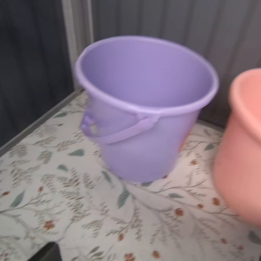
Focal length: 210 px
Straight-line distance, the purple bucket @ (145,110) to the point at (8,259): 25.7 centimetres.
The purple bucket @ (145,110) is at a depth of 23.6 centimetres.
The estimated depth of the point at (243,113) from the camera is 23.7 centimetres.
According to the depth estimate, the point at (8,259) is 29.3 centimetres from the camera.
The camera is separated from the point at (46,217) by 33.3 centimetres.
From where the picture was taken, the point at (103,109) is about 27.1 centimetres away.
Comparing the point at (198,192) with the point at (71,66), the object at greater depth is the point at (71,66).
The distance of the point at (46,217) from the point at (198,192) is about 25.3 centimetres.
